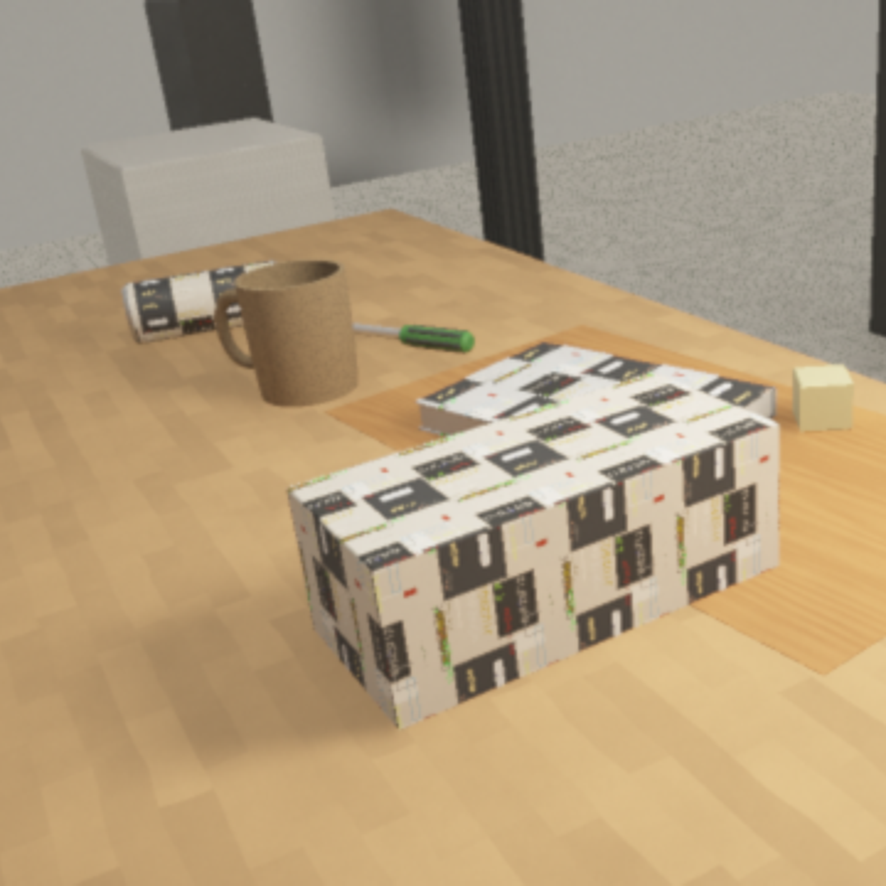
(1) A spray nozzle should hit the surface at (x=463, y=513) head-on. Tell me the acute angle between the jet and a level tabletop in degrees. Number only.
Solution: 90
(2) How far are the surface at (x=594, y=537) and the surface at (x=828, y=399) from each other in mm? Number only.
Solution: 259
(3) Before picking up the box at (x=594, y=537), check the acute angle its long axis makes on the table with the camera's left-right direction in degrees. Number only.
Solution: 27
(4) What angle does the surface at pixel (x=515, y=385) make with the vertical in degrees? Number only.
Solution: 90
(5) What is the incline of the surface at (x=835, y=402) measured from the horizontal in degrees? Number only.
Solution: 90
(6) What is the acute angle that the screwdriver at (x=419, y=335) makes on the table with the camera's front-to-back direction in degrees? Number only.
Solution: 51
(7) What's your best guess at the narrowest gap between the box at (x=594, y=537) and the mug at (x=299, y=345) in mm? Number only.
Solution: 279
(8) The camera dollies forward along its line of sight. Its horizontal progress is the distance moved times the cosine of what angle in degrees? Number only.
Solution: 23
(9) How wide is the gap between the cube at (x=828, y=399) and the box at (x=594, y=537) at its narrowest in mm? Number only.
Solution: 119
